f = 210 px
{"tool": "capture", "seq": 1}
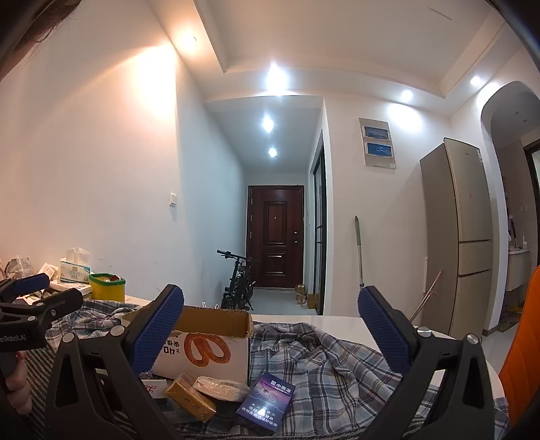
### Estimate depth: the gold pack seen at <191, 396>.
Around 157 millimetres.

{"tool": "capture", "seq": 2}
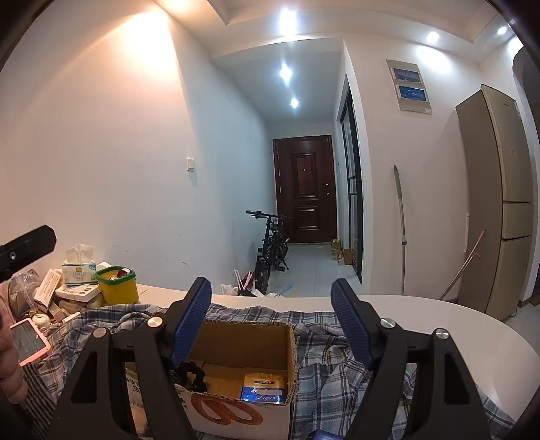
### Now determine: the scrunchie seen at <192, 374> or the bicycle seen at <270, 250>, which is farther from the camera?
The bicycle.

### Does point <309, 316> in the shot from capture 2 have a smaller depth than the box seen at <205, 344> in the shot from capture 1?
No.

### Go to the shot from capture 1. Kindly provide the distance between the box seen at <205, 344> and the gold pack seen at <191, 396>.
Around 91 millimetres.

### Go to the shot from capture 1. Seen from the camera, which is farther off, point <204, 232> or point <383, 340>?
Point <204, 232>.

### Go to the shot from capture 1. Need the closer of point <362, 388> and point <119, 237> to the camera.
Point <362, 388>.

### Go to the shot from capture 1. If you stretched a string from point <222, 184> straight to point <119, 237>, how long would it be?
Around 1984 millimetres.

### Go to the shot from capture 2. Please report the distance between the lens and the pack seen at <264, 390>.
Around 199 millimetres.

